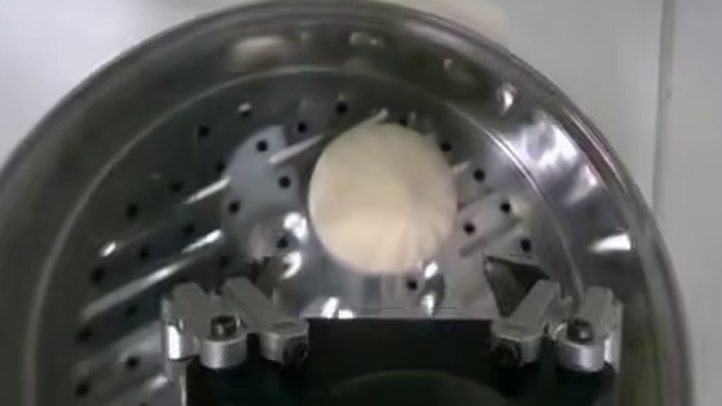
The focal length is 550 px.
- How far is the baozi at (384, 201) from me, looking through this camera?
- The camera is 25.0 cm from the baozi at (384, 201).
- Width of the baozi at (384, 201) please.
- roughly 7.4 cm
